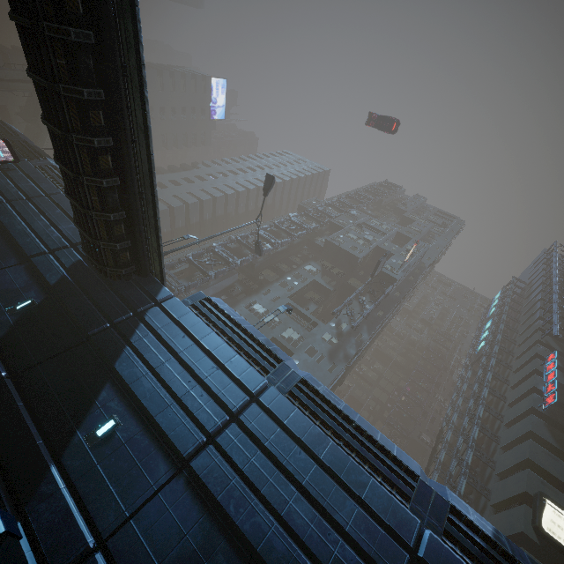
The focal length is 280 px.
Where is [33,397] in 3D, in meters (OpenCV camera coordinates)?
(-7.72, 3.61, 8.77)

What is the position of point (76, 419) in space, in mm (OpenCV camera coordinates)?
(-6231, 4149, 8539)

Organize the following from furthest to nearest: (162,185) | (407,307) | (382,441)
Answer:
(407,307)
(162,185)
(382,441)

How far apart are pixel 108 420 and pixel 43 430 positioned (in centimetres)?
180

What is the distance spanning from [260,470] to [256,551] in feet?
5.64

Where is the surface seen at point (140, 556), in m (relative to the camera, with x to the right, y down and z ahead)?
(-3.32, 6.44, 6.62)

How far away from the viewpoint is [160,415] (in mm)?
8859

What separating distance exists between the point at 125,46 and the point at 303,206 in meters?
47.3

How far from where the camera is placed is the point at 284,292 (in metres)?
36.3

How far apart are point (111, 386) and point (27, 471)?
274cm

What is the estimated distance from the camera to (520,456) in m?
23.4

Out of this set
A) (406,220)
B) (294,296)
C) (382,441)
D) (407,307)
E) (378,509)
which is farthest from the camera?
(407,307)

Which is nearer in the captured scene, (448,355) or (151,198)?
(151,198)

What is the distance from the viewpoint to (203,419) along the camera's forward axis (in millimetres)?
8992

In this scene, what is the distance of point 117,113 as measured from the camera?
356 inches

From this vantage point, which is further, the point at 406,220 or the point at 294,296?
the point at 406,220

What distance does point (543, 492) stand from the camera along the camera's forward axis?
2011cm

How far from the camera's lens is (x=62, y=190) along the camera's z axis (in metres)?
18.8

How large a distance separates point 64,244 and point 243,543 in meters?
14.8

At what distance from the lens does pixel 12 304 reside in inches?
440

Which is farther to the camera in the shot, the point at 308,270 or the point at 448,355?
the point at 448,355

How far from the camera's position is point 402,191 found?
7331 centimetres

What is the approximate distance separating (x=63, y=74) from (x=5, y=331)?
8904mm
